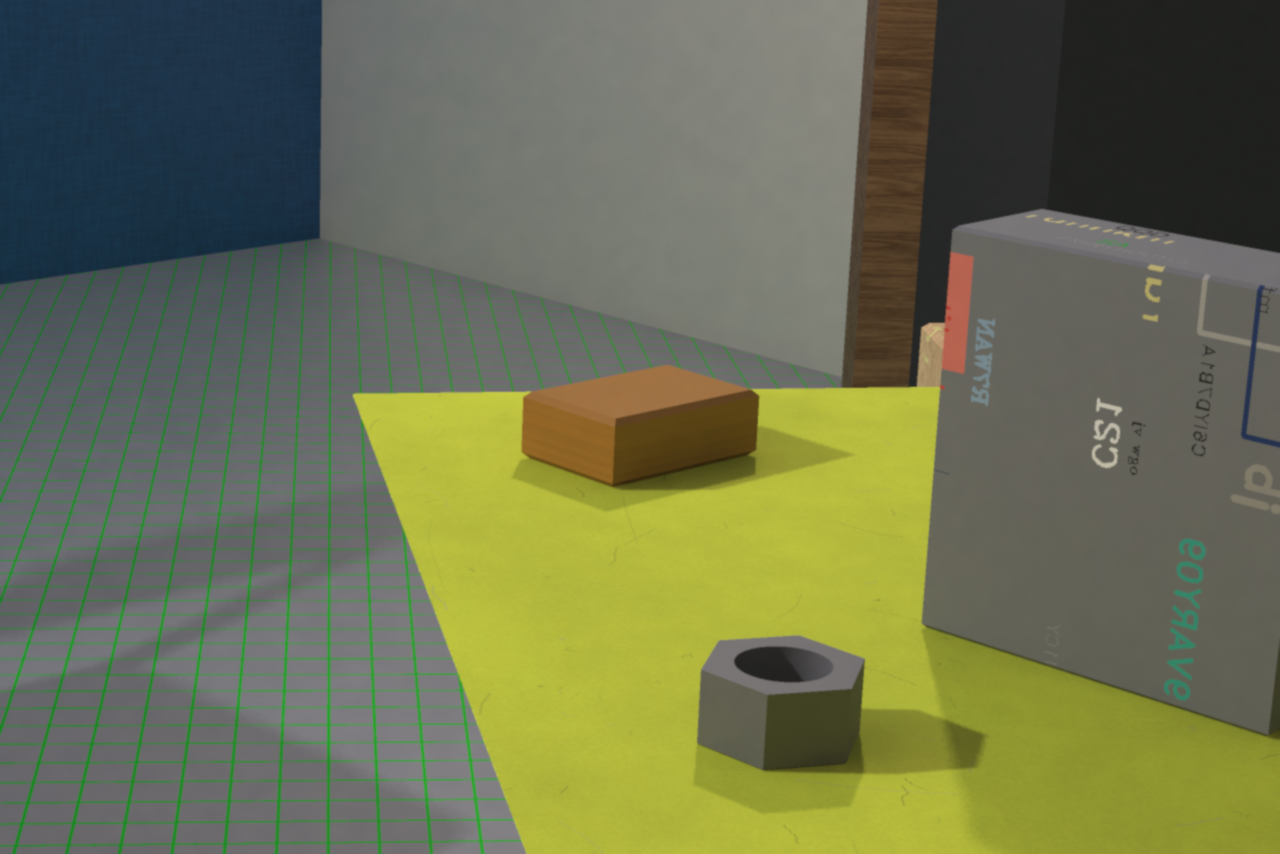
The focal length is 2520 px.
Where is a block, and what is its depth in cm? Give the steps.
Location: (639, 424)
Endpoints: (521, 449), (758, 402)
Size in pixels = √((758 − 521)² + (449 − 402)²) = 242 px
Real size ≈ 5.7 cm
Depth = focal length × real size ÷ size in pixels = 2520 × 5.7 ÷ 242 = 59.4 cm
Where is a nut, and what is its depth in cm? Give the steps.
Location: (780, 702)
Endpoints: (699, 698), (860, 707)
Size in pixels = √((860 − 699)² + (707 − 698)²) = 161 px
Real size ≈ 2.7 cm
Depth = focal length × real size ÷ size in pixels = 2520 × 2.7 ÷ 161 = 42.3 cm
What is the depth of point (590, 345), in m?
4.00
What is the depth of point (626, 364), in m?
3.89
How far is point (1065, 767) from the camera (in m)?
0.43
